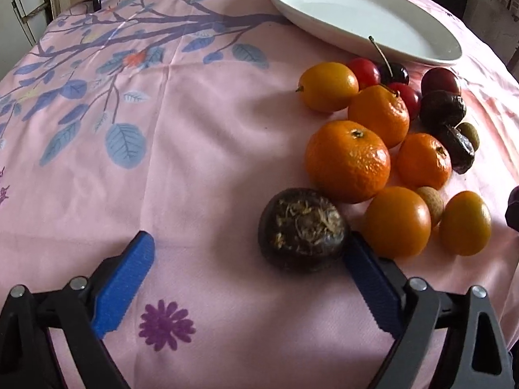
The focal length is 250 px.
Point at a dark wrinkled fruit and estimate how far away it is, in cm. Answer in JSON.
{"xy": [302, 228], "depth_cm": 9.7}
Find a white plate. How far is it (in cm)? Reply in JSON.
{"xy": [342, 11], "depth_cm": 25.7}
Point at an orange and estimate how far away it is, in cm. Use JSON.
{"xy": [347, 158], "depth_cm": 10.5}
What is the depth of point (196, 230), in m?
0.118
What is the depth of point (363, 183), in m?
0.103
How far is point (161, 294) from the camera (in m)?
0.099
